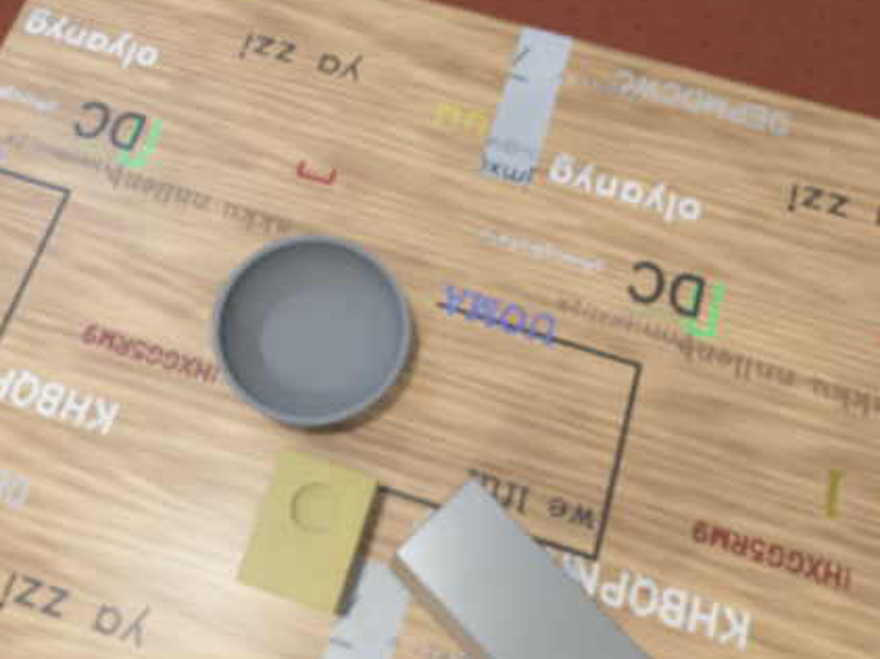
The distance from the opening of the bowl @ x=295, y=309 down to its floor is 2.9 centimetres.
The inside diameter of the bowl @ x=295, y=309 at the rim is 10.3 centimetres.
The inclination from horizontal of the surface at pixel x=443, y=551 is 0 deg.
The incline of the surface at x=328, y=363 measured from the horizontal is 0 deg.
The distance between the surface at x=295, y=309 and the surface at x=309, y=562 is 14.9 centimetres.
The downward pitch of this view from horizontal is 72 deg.
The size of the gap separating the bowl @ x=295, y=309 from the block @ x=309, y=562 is 1.3 centimetres.
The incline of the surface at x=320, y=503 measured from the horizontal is 0 deg.
